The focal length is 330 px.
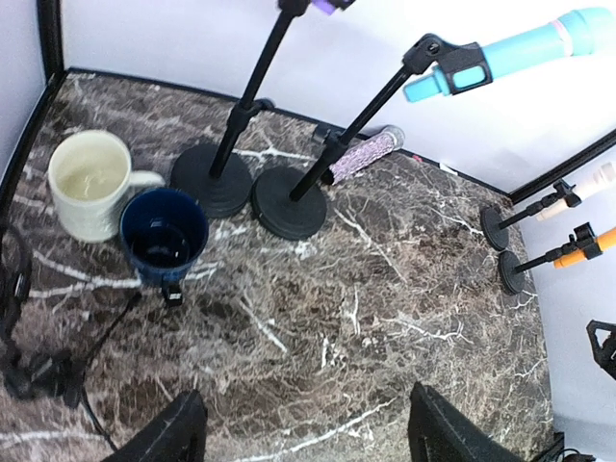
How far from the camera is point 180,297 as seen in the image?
0.325 m

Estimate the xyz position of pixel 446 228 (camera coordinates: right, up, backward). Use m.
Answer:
(0.294, 0.007, -0.623)

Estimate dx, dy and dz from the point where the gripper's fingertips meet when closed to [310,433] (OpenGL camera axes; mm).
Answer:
(10, -194, -264)

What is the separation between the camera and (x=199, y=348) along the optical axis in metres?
0.345

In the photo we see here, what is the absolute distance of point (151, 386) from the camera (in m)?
0.304

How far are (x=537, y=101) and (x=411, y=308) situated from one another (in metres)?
0.506

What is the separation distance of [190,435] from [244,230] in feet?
1.178

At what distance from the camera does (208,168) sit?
0.418 m

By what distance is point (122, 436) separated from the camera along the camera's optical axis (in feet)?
0.876

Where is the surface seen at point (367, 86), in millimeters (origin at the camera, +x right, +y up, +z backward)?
(116, 252, -525)

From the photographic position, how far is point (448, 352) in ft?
1.647

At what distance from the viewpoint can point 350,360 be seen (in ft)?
1.381

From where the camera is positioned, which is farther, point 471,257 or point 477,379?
point 471,257

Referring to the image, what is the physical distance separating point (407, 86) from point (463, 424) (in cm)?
29.7

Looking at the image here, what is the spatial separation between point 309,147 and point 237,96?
158mm

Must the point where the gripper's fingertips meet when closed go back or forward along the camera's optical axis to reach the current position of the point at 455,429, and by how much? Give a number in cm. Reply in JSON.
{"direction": "back", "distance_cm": 3.0}

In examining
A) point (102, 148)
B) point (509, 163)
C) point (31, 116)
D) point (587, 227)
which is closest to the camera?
point (102, 148)

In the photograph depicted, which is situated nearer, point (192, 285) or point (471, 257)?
point (192, 285)

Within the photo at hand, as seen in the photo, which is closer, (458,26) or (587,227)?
(458,26)

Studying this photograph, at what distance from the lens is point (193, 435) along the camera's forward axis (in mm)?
80

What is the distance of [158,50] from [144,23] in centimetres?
5.4

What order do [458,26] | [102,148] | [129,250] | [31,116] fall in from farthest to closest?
[458,26], [31,116], [102,148], [129,250]

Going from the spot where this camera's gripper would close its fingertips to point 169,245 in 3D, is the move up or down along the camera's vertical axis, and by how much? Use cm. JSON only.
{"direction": "up", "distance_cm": 3.8}

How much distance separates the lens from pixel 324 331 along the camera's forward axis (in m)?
0.422

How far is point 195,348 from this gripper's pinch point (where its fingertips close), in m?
0.288

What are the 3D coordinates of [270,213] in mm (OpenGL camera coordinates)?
(-39, 25, -435)

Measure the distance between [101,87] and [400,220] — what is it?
548 millimetres
